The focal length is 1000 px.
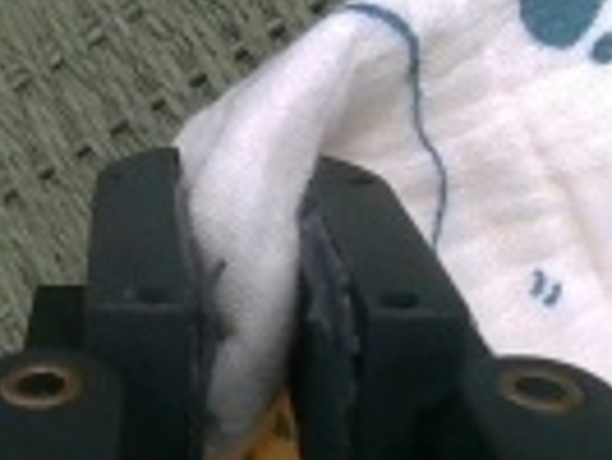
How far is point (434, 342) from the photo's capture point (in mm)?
79

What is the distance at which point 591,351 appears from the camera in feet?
0.329

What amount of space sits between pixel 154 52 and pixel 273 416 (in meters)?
0.143

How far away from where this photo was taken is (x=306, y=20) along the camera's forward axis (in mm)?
223

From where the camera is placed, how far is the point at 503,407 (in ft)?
0.241

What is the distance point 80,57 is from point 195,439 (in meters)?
0.160

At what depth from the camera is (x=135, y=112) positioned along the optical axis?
22.4 cm

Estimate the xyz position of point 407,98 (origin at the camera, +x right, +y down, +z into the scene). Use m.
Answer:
(0.010, -0.013, 0.101)

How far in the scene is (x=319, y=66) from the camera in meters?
0.100

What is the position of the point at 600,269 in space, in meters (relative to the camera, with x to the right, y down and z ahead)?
(0.028, 0.004, 0.101)

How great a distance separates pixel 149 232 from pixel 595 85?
4.4 centimetres

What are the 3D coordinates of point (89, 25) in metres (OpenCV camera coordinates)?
(-0.050, -0.047, 0.227)

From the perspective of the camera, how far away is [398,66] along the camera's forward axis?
0.100 m

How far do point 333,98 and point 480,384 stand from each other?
0.119 feet

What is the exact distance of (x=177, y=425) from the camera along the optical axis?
0.262ft

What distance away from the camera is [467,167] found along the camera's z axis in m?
0.101

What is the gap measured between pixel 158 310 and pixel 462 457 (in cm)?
2.5
